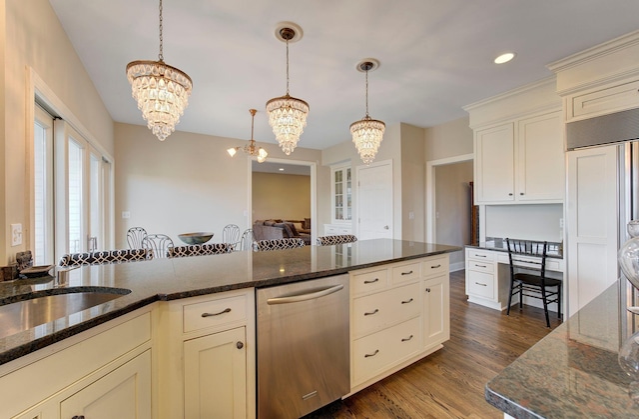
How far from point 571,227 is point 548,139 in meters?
1.09

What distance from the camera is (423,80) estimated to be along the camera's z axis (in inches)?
116

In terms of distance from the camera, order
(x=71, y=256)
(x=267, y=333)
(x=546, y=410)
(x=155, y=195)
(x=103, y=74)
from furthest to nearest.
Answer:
1. (x=155, y=195)
2. (x=103, y=74)
3. (x=71, y=256)
4. (x=267, y=333)
5. (x=546, y=410)

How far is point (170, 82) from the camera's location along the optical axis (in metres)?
1.69

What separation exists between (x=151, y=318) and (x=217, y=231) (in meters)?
4.11

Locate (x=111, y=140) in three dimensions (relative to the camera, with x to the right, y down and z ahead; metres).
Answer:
(-3.30, -1.09, 4.16)

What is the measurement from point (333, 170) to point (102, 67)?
4487 millimetres

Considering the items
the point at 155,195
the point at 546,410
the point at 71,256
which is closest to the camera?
the point at 546,410

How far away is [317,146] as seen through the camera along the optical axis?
601 cm

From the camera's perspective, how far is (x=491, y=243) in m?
3.71

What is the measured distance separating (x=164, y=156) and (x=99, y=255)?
3.07 metres

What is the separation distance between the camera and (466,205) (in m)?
5.62

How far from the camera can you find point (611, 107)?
237 cm

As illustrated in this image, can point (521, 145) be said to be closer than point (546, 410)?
No

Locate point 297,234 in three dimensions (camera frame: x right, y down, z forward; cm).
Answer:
(-63, 70, 736)

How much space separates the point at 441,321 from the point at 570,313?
56.2 inches

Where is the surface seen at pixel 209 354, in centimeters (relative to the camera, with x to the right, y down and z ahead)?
(-54, 71, 129)

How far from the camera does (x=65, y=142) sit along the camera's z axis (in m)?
2.19

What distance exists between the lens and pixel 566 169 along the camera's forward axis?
2.62 m

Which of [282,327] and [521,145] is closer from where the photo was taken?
[282,327]

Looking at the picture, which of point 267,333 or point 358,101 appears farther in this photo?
point 358,101

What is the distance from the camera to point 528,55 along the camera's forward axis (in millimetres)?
2502

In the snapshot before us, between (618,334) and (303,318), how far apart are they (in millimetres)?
1265
